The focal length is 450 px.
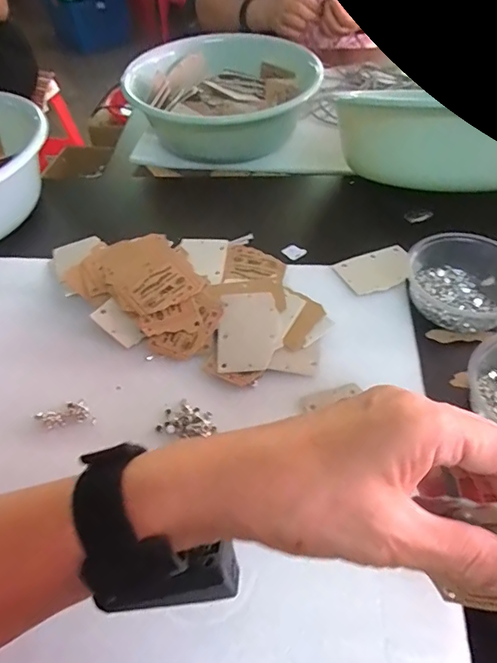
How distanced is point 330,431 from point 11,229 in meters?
0.521

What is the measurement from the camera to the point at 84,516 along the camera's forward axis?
184mm

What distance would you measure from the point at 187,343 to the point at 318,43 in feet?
3.403

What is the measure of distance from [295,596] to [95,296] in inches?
12.38

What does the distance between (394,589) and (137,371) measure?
0.263 meters

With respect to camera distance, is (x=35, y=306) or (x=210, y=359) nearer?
(x=210, y=359)

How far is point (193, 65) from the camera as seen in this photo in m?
0.801

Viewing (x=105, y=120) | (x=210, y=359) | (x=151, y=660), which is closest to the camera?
(x=151, y=660)

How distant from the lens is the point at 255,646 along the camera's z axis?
27.8 centimetres

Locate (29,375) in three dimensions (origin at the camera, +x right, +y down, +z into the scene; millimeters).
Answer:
(-196, 40, 408)

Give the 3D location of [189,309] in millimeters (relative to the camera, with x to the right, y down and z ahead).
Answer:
(-57, -21, 433)

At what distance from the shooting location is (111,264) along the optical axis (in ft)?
1.529

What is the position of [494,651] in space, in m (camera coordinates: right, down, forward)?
(0.317, 0.414, 0.586)

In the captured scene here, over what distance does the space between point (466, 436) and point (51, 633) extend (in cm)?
27.5

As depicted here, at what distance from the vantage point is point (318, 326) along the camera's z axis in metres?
0.425

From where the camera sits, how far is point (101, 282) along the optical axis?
453 mm

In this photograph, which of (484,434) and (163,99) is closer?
(484,434)

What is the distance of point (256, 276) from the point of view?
0.468 meters

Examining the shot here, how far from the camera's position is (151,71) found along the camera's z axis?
0.737 m

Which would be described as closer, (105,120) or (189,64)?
(189,64)

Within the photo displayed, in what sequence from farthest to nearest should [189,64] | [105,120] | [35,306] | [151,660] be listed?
[105,120] → [189,64] → [35,306] → [151,660]

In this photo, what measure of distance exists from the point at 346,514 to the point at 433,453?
39mm

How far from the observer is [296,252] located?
519 mm
